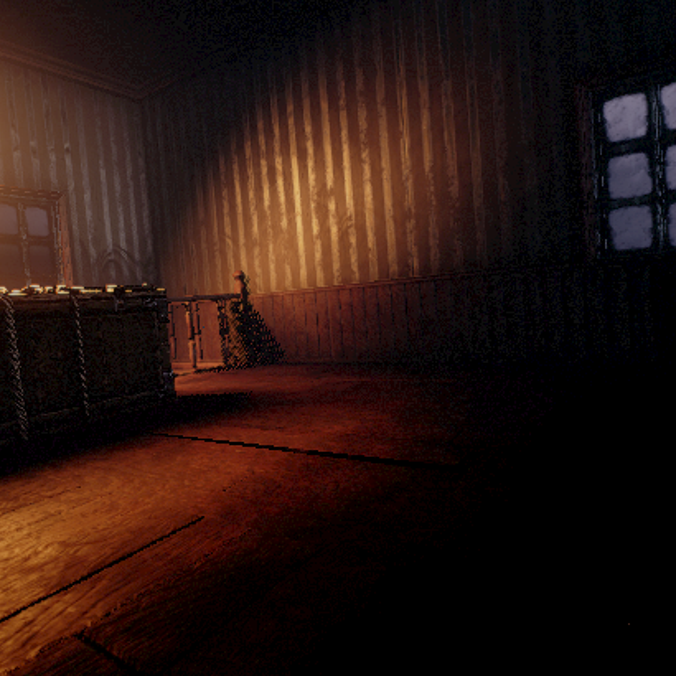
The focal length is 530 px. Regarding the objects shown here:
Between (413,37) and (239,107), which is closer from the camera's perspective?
(413,37)

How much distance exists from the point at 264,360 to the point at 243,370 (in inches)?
24.4

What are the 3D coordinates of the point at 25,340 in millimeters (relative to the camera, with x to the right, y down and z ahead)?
(-1942, 20, 3042)

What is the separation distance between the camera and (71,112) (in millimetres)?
6296

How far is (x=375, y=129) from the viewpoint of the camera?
5514mm

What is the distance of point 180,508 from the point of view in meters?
1.83

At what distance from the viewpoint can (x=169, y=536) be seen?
1600 mm

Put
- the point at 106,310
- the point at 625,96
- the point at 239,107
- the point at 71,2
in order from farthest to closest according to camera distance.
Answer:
1. the point at 625,96
2. the point at 239,107
3. the point at 71,2
4. the point at 106,310

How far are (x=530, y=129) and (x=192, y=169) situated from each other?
416 centimetres

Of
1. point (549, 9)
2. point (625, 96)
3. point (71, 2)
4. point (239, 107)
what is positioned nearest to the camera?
point (549, 9)

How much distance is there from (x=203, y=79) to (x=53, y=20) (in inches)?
73.3

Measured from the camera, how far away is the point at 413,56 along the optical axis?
17.2ft

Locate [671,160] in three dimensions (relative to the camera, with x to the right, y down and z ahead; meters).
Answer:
(7.83, -4.23, 13.76)

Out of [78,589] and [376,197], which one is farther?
[376,197]

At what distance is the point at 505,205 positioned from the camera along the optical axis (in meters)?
4.97

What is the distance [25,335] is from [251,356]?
3.61 metres

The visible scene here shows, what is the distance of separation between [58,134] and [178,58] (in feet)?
5.94

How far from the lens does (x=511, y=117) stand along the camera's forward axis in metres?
4.87

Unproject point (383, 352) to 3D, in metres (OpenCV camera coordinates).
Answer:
(0.44, 0.15, 5.67)

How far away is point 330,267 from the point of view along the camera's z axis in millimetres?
5939

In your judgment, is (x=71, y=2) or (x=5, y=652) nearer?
(x=5, y=652)

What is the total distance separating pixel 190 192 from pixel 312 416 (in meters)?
4.78

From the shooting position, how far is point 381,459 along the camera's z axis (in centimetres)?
224
